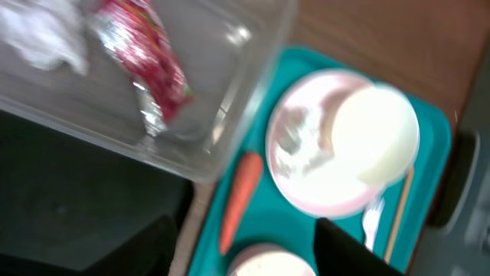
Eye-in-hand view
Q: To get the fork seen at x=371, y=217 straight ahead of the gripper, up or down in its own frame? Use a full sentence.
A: In the end effector's frame, the vertical direction toward the fork seen at x=371, y=217 is down.
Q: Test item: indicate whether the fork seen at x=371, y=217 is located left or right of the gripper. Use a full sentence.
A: The fork seen at x=371, y=217 is positioned to the gripper's right.
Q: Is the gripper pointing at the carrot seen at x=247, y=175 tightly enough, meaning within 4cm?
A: nope
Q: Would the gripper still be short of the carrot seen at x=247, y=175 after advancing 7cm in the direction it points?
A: yep
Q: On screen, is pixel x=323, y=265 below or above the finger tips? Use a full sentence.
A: Pixel x=323, y=265 appears below the finger tips in the frame.
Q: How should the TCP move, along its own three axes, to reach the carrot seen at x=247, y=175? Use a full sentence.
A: The TCP reaches the carrot seen at x=247, y=175 after a tool-frame translation of 0.2cm right, 9.4cm down and 17.2cm forward.
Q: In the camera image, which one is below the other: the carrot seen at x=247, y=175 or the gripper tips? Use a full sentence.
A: In the camera image, the gripper tips are below the carrot seen at x=247, y=175.
